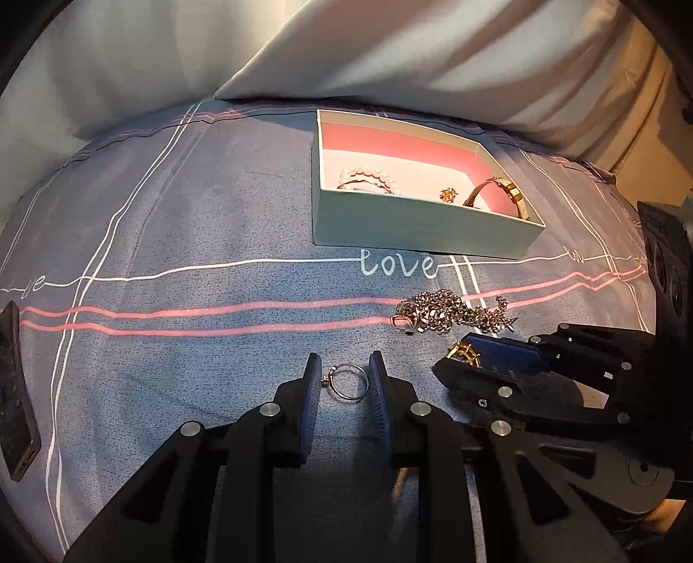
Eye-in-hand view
> Does the camera see the box @ 425,234 at a greater distance than the surface at 279,437?
Yes
> I want to know how far the surface at 322,425 is from the camera. (Unit: mm)
~116 mm
> distance from camera to the surface at 276,356 (mm)?
~134 mm
> depth of the surface at 212,244
(Unit: mm)
~172 mm
> Does the surface at 485,352 or the surface at 476,454 sit farther from the camera?
The surface at 485,352
> Quick one: depth of the surface at 276,380 (mm)?
~127 mm
> Could you tell me how far apart the surface at 476,454 and the box @ 425,234 really are (mm)?
~154 mm
